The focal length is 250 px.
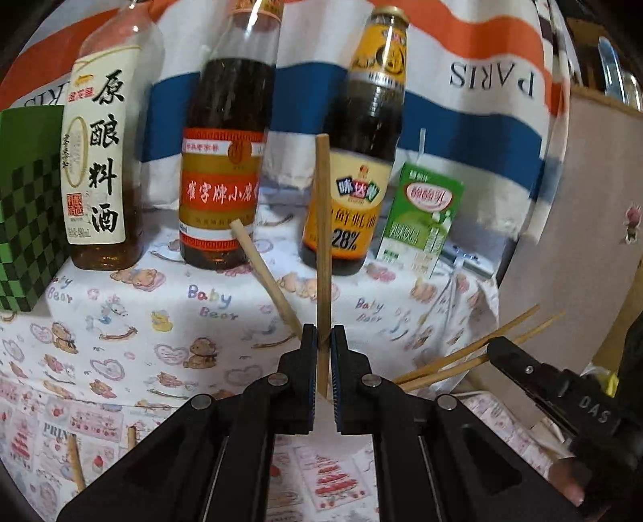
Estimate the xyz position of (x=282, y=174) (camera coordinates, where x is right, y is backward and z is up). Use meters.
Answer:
(-0.032, -0.196, 0.078)

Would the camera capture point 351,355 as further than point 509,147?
No

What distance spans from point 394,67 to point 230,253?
189 mm

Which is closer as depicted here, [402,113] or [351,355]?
[351,355]

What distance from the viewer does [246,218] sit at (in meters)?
0.171

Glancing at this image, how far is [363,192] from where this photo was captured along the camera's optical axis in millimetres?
174

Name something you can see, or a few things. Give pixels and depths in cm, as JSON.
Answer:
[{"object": "cloth-covered table", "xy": [121, 321], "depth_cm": 13.0}, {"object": "green drink carton", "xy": [422, 217], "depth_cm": 22.7}]

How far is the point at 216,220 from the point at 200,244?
0.88 inches

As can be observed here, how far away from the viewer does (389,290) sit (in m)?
0.217

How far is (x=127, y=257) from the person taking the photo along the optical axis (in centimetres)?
14.5

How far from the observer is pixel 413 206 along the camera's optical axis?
0.226 m

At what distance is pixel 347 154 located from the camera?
0.533ft

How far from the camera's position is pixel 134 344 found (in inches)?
5.62

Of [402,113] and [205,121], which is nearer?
[205,121]

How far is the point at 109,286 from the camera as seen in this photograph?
0.126 m

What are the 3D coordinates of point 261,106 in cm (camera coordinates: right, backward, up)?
(-4.0, -13.9, 11.0)

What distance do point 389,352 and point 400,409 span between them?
0.727 feet

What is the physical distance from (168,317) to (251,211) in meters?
0.097
